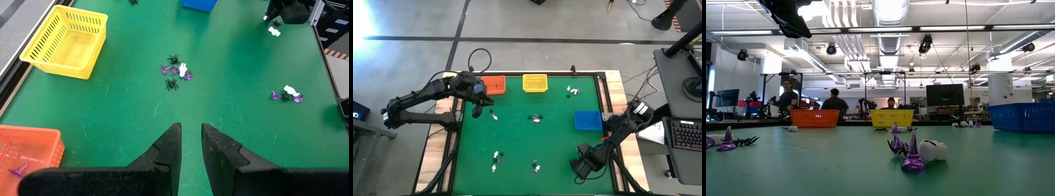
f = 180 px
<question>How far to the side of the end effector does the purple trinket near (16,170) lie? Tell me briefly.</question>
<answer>Should be 26 cm to the left.</answer>
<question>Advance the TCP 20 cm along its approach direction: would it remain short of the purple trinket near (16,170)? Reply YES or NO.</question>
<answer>NO</answer>
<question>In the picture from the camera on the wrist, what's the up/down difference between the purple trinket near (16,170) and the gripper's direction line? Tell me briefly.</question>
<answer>Roughly 14 cm down.</answer>
